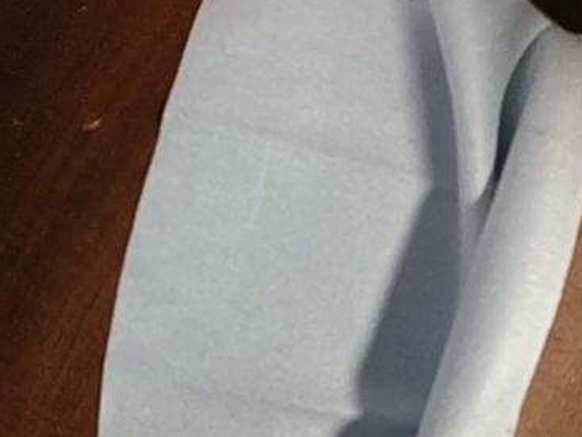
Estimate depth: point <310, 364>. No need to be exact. 4 inches, roughly.
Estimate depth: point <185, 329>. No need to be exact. 4 inches, roughly.
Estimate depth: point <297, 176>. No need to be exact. 4 inches, roughly.
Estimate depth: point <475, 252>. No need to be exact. 4 inches, roughly.
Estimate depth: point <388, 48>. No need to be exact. 4 inches, roughly.
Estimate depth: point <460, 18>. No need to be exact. 4 inches, roughly.
